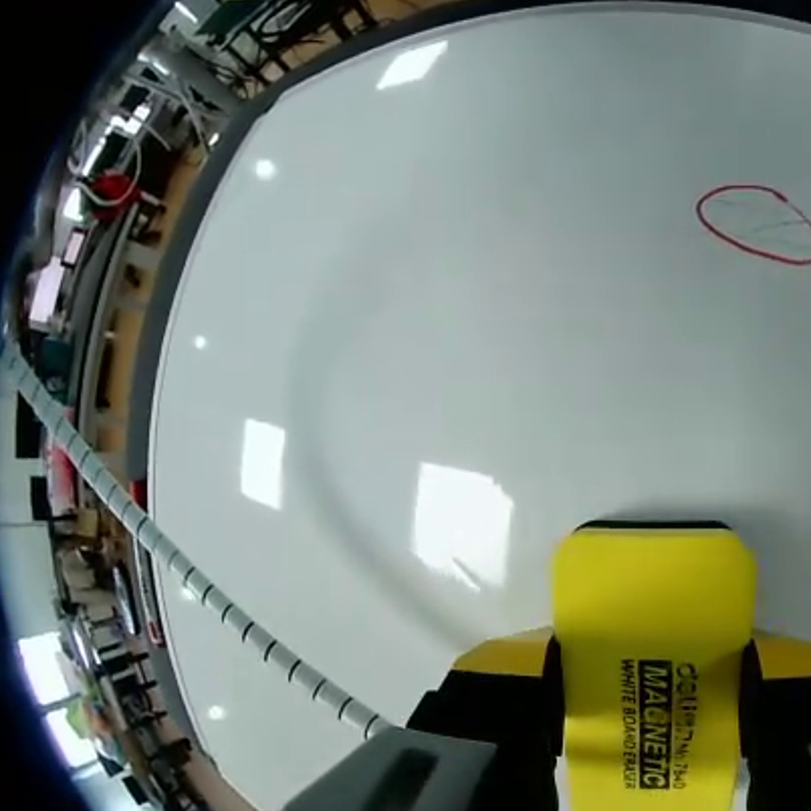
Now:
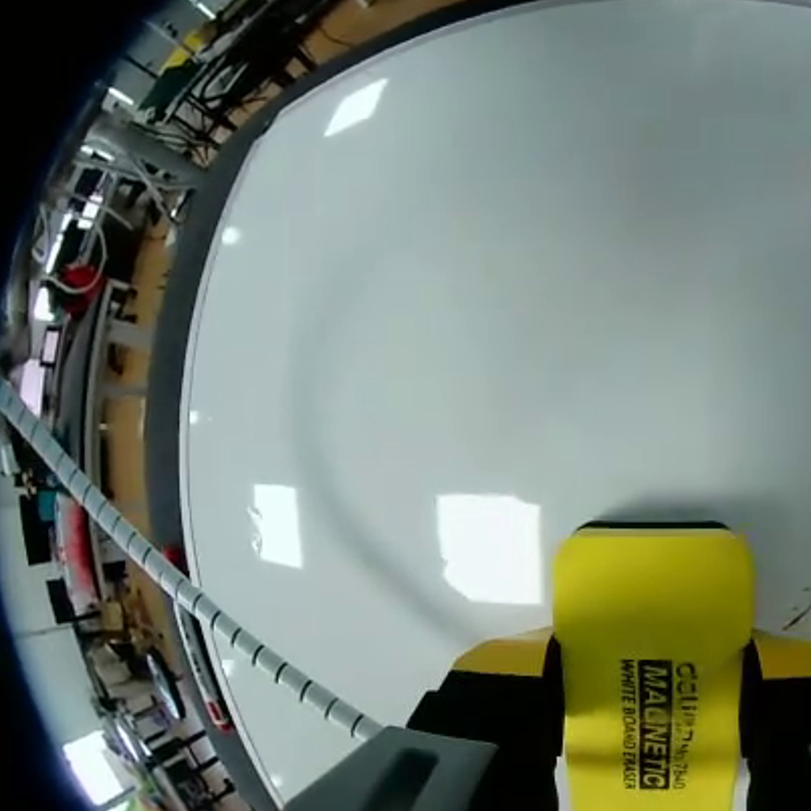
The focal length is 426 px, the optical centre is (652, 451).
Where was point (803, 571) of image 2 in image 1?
hidden
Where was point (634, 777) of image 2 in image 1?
moved
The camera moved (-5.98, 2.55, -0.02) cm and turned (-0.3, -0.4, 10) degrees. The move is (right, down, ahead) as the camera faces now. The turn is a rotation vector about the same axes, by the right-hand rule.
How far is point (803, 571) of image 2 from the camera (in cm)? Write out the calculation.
In image 1: hidden, so can't triangulate
Estimated depth ≈ 12.3 cm
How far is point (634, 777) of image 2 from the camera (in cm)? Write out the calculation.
In image 1: it moved, so can't triangulate
Estimated depth ≈ 8.5 cm
